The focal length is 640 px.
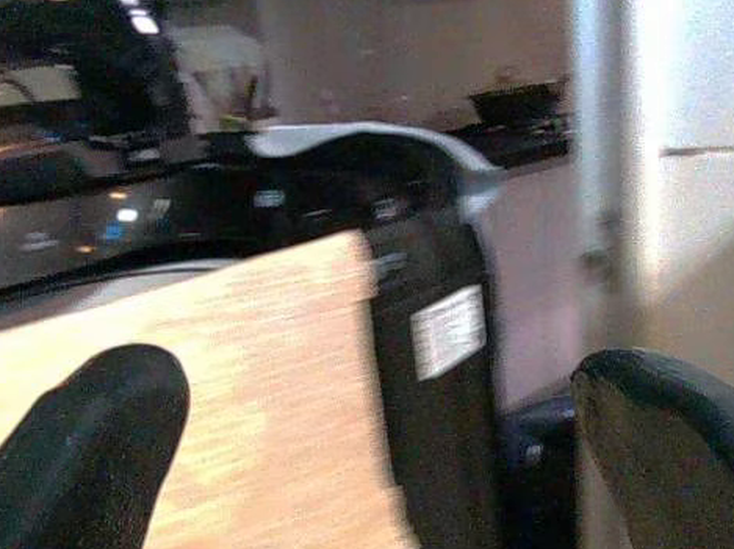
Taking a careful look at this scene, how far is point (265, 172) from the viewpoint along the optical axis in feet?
1.879

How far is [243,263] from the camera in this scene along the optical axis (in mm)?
313

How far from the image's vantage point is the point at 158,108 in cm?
66.3

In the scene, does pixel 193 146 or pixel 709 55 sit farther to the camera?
pixel 193 146

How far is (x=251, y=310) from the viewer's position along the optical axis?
1.030 ft

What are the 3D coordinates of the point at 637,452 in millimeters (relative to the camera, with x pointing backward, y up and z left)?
(-87, -24, -37)

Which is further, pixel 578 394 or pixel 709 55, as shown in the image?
pixel 709 55

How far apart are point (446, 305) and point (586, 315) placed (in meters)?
0.117

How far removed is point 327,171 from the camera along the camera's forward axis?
20.01 inches

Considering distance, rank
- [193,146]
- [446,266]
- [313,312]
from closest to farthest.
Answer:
[313,312]
[446,266]
[193,146]

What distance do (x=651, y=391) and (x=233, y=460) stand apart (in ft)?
0.856

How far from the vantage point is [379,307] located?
366mm

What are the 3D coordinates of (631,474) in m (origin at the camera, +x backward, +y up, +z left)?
(-0.089, -0.028, -0.037)

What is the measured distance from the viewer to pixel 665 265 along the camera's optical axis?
1.350ft

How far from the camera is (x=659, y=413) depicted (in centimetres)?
7.9

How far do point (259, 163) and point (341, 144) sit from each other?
108 mm

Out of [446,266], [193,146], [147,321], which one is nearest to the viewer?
[147,321]

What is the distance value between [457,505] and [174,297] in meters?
0.253

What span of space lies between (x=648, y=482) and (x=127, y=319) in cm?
24.0

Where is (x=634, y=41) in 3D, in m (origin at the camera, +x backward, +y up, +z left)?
(-0.390, 0.137, -0.158)

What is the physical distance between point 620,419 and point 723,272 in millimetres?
345

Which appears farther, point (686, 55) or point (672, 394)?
point (686, 55)

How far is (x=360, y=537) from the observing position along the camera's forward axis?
359mm
